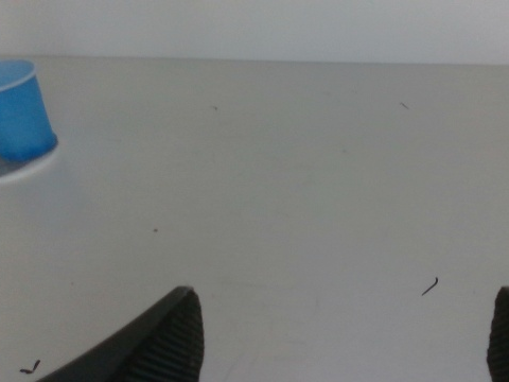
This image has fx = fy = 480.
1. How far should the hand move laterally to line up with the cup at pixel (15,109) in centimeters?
27.2 centimeters left
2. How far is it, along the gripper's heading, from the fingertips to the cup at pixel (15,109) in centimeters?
30.9 centimeters
